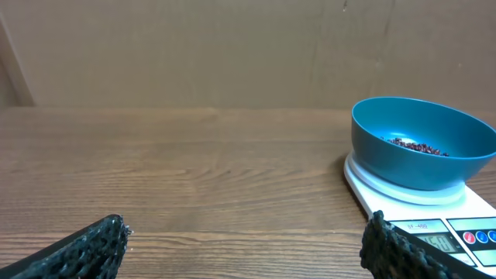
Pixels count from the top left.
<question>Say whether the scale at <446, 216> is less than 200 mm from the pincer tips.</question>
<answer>no</answer>
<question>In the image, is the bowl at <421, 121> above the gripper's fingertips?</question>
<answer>yes</answer>
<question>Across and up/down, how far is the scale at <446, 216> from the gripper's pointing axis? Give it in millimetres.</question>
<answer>right: 233 mm; down: 137 mm</answer>
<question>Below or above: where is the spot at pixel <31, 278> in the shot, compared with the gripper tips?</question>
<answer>below</answer>
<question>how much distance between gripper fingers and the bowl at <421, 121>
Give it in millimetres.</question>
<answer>402 mm</answer>
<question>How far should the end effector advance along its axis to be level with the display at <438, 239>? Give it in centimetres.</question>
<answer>12.5 cm</answer>
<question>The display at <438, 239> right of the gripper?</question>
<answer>yes</answer>
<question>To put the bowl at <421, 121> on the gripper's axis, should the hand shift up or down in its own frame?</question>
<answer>down</answer>
